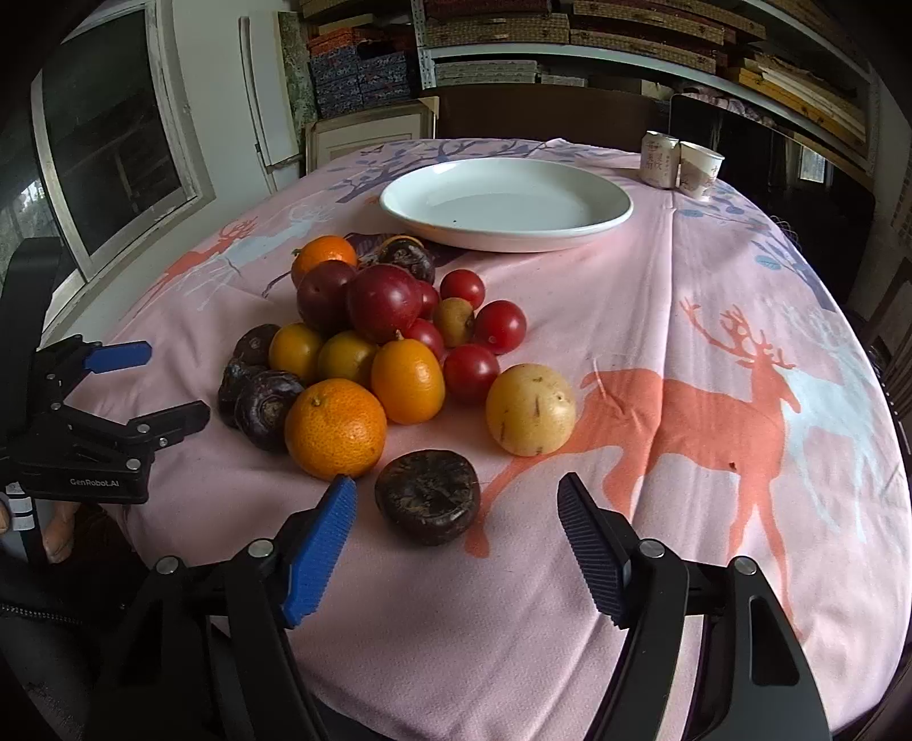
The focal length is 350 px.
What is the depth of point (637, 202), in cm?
36.4
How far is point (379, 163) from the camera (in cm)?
55.6
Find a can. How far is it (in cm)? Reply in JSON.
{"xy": [660, 158], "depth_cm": 38.2}
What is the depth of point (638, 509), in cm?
12.8
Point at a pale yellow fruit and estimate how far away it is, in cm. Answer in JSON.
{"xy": [530, 409], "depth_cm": 14.1}
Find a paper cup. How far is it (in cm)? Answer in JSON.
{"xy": [700, 169], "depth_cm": 34.8}
